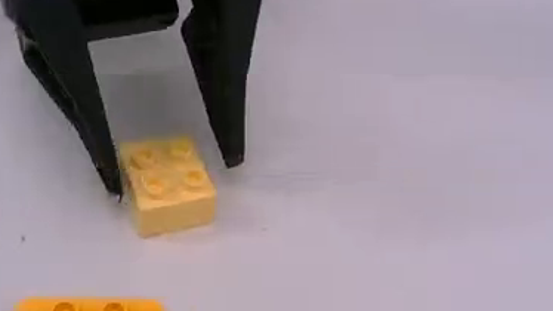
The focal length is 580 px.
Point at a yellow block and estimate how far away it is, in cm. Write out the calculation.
Position in the image: (173, 190)
Opposite edges: (160, 141), (180, 228)
Span in the image = √((180 - 160)² + (228 - 141)²) = 89 px
Real span ≈ 3.7 cm
Distance = focal length · real span / span in the image = 580 · 3.7 / 89 = 24.1 cm
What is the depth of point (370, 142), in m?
0.29
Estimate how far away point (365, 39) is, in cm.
34.7
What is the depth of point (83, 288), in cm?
22.1
